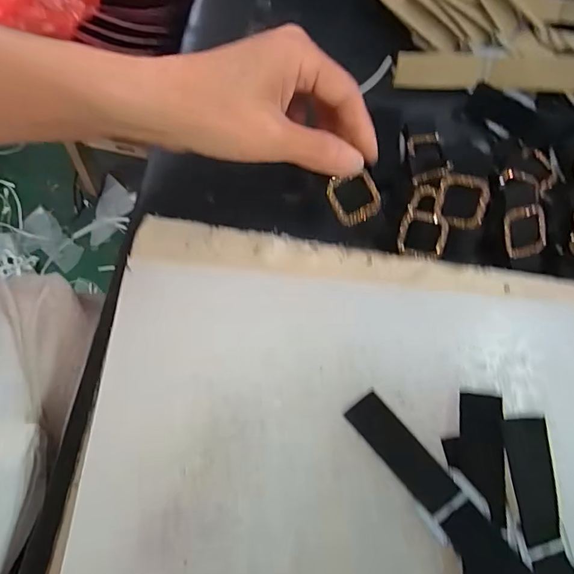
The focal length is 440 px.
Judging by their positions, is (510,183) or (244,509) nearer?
(244,509)

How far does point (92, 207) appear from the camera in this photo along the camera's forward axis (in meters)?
1.094

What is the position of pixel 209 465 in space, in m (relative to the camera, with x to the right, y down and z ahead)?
(-0.038, 0.087, 0.216)

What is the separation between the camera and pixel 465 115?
1.055 ft

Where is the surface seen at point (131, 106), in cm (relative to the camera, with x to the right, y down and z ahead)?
(-7.6, -8.8, 21.5)

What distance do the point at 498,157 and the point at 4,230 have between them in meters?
1.124

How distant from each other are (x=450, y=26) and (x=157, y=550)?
1.221 feet

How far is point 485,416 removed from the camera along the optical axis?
0.212 metres

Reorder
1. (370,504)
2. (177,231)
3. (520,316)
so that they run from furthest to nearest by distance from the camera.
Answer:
(177,231)
(520,316)
(370,504)

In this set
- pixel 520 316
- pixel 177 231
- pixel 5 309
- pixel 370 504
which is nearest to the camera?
pixel 370 504

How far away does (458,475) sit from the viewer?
207mm

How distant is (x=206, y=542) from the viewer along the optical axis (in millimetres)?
206

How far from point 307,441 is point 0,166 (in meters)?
1.239

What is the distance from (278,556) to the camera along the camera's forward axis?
20.3cm

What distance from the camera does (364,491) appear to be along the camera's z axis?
21.2 cm

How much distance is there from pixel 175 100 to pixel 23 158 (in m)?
1.125

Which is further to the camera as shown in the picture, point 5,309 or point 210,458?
point 5,309

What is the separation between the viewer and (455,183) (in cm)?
26.3

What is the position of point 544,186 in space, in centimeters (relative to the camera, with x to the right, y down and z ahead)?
(17.4, -6.7, 29.7)

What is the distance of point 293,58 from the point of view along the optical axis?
218 millimetres

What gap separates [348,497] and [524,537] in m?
0.082

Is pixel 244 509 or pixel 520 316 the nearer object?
pixel 244 509

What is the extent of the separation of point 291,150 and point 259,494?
0.174m
